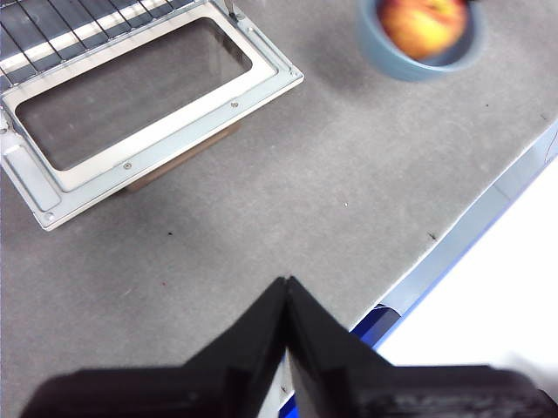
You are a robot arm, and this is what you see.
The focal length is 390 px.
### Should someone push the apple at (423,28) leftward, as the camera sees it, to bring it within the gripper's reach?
yes

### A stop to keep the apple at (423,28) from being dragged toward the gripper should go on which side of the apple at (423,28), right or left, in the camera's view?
left

